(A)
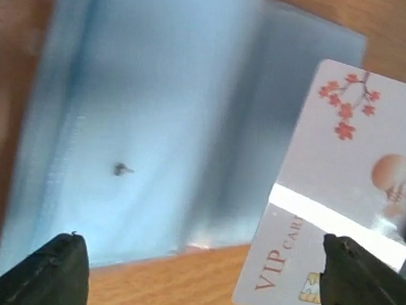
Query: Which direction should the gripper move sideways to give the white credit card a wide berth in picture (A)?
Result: Left.
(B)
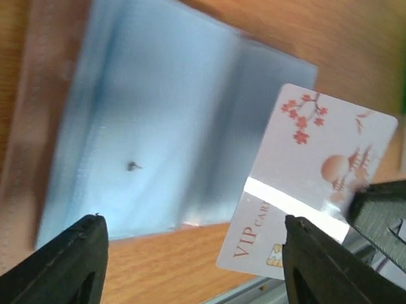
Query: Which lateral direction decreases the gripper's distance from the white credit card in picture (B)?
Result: Right.
